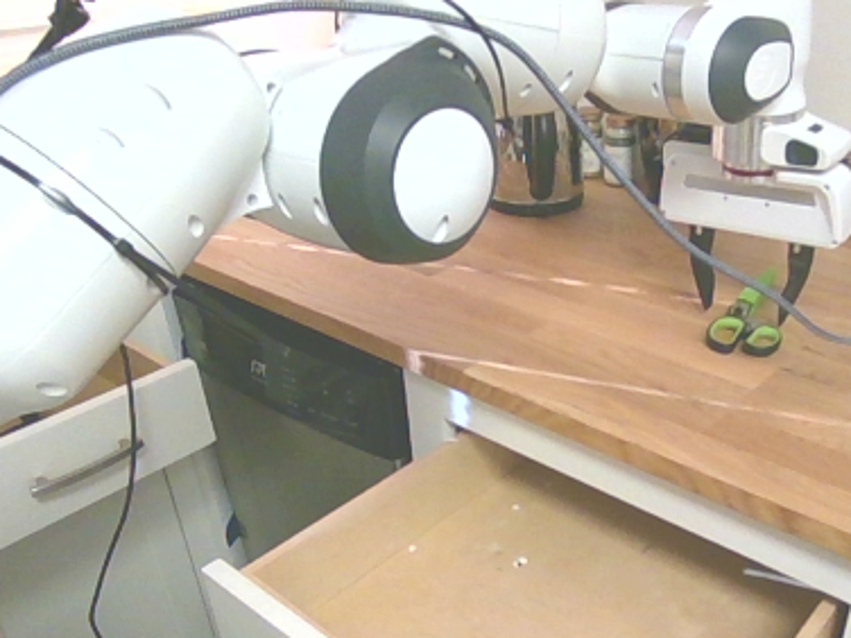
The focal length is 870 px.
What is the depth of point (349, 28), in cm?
48.9
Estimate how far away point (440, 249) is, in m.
0.461
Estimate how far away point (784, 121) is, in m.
0.795
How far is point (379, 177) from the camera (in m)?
0.419
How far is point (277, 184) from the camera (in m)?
0.460
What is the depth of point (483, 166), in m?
0.452
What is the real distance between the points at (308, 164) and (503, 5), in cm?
15.7
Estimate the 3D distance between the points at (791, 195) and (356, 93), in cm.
53.4
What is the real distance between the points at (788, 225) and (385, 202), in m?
0.537
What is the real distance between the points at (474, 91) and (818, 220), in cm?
48.4
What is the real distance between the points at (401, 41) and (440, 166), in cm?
8.8
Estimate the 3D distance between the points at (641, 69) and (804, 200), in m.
0.208
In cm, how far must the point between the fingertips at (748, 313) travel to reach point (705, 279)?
6.0
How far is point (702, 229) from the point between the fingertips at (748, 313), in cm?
10.5
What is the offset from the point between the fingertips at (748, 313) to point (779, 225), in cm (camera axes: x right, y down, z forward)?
0.8, -7.6, -9.1
